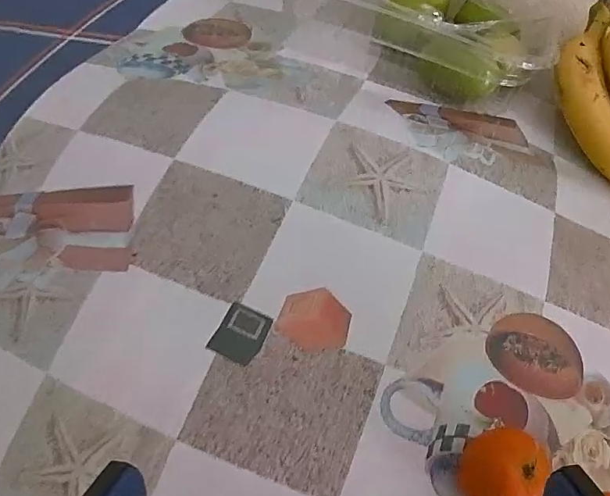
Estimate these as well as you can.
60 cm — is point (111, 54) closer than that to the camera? Yes.
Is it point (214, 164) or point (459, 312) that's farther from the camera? point (214, 164)
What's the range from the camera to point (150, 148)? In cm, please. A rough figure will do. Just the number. 25
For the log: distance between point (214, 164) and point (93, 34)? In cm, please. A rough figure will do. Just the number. 20
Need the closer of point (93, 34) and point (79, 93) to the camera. point (79, 93)
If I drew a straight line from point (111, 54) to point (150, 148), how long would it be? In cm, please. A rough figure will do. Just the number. 11
